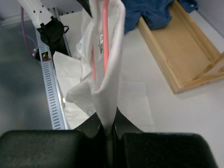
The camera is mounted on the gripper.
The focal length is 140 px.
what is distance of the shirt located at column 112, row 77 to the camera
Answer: 0.086 m, roughly.
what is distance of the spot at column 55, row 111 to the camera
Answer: 0.488 m, roughly.
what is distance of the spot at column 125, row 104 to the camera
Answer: 0.499 m, roughly.
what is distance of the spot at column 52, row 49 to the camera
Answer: 0.568 m, roughly.
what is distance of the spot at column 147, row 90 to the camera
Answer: 0.526 m, roughly.
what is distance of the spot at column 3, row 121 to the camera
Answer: 0.470 m, roughly.
